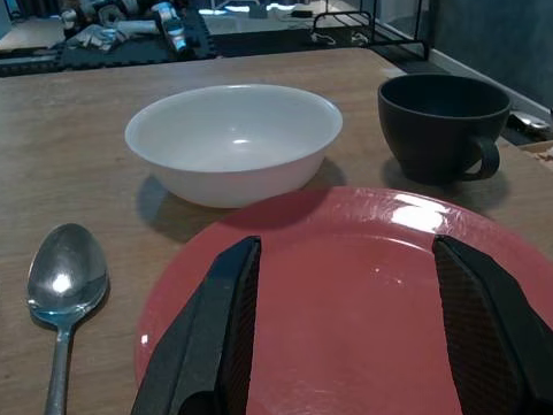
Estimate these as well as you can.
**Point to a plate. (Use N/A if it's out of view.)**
(388, 299)

